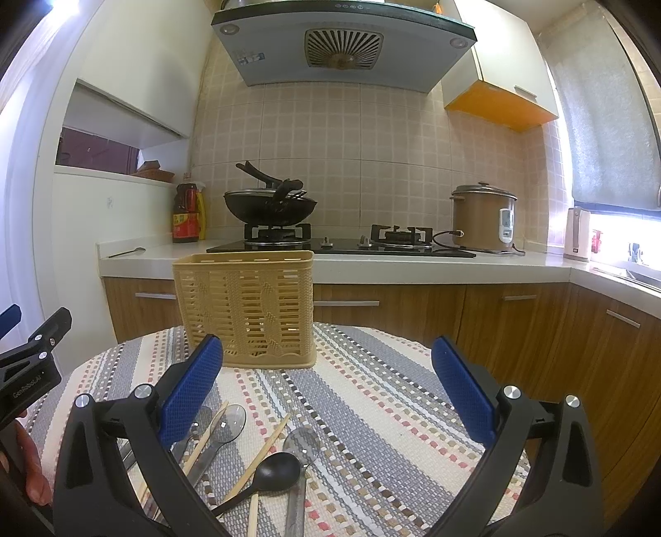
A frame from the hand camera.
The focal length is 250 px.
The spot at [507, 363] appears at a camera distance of 61.2 cm.
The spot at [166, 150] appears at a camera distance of 96.1 cm.
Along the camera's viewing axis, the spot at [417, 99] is 98.2 cm out.
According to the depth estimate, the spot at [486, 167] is 104.7 cm from the camera.
